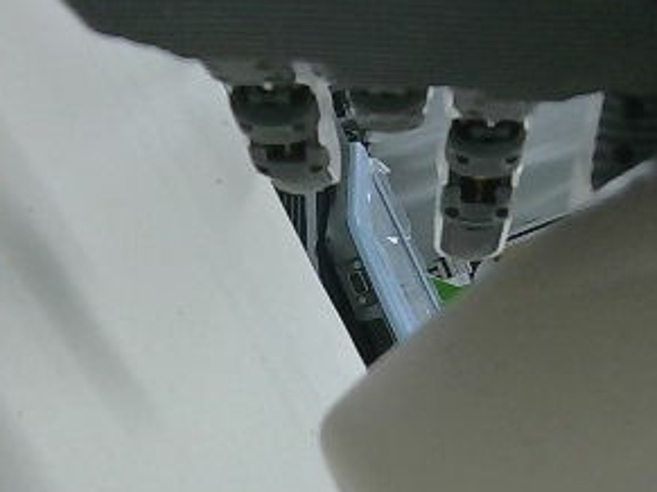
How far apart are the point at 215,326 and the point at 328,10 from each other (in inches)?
12.99

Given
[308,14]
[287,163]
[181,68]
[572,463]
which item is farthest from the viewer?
[181,68]

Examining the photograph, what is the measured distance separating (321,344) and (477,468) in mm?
443

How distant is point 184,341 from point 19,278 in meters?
0.099

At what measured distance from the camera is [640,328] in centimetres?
10.6

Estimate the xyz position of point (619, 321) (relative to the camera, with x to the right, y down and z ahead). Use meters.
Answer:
(0.030, 0.008, 0.107)

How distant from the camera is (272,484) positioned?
0.398 meters

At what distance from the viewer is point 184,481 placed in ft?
1.072

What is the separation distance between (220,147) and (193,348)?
156 mm

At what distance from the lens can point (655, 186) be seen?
4.36 inches

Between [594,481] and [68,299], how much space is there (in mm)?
222

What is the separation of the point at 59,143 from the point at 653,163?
0.258m

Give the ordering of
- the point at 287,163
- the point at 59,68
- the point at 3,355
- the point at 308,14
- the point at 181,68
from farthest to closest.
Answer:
1. the point at 181,68
2. the point at 59,68
3. the point at 3,355
4. the point at 287,163
5. the point at 308,14

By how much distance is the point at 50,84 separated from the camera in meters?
0.351

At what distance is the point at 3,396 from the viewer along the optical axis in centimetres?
25.2

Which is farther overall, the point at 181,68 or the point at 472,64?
the point at 181,68

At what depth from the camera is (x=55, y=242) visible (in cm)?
31.0

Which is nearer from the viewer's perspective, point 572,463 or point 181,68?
point 572,463

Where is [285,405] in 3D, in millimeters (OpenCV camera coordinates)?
(-19, 70, 453)

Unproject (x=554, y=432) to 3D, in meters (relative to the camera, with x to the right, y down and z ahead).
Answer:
(0.024, 0.020, 0.108)

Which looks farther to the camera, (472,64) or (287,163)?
(287,163)

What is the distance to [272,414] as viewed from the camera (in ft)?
1.410

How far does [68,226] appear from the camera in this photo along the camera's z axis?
322 mm
